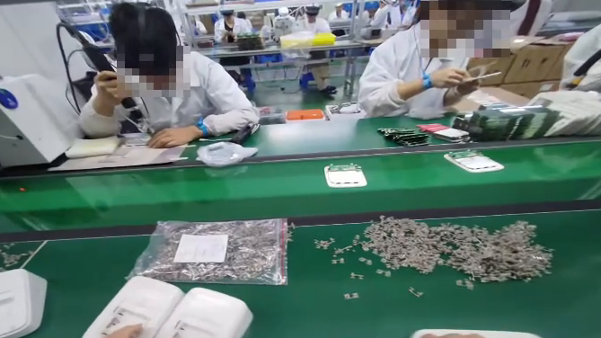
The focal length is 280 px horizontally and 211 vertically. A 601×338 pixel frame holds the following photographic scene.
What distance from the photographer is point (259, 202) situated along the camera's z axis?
137.7cm

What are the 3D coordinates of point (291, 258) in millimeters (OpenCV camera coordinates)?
(-14, 196, 443)

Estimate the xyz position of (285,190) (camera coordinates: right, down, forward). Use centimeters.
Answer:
(-7.7, 14.2, 139.6)

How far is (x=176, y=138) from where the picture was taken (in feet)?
3.164

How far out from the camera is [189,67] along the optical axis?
103.8cm

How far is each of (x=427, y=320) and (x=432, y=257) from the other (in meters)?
0.130

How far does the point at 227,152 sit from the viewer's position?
840 mm

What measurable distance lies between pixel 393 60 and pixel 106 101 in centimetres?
96.6

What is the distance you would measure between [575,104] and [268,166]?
101.6 cm

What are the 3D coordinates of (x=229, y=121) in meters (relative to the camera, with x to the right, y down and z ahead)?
(-0.254, -0.215, 1.068)

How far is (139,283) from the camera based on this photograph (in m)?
0.350

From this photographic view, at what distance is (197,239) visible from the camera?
1.460 feet

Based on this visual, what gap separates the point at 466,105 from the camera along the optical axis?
61.65 inches

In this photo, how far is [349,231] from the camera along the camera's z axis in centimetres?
51.2

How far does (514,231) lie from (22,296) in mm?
768

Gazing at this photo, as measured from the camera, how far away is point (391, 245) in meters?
0.470

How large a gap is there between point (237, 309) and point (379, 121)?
1.053 metres
